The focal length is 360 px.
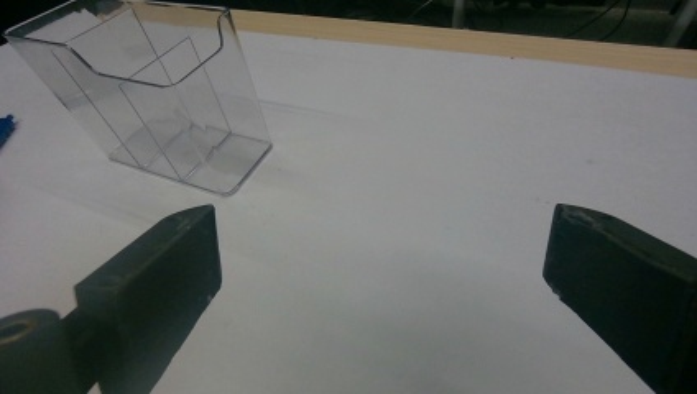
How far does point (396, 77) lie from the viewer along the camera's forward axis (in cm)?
32.0

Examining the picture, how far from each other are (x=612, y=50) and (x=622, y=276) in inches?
14.79

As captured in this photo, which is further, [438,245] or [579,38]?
[579,38]

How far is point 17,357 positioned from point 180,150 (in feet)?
0.622

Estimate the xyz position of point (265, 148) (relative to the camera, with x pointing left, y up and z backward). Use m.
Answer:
(0.061, 0.036, -0.267)

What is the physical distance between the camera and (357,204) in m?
0.229

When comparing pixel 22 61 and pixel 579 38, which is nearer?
pixel 22 61

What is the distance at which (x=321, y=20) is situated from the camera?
46.3 centimetres

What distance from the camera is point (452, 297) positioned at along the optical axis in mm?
182

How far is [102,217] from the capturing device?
0.796 feet

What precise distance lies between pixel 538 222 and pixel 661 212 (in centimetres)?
6.9

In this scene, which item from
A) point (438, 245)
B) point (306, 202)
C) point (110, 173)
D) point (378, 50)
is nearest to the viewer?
point (438, 245)

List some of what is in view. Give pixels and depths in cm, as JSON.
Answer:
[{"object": "holder", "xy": [156, 91], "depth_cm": 18.0}]

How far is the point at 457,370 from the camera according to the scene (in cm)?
16.0

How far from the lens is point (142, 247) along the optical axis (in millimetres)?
69

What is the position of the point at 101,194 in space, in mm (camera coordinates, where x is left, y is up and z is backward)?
(180, 1, -258)

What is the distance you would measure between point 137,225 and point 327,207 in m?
0.127

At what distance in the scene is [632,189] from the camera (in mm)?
216
